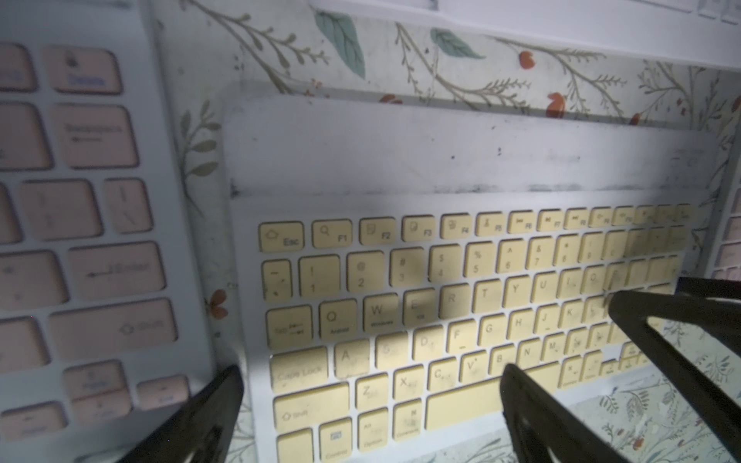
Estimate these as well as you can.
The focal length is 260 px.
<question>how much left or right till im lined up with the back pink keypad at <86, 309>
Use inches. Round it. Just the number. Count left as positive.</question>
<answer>3</answer>
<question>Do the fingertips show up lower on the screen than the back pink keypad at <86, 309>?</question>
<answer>yes</answer>
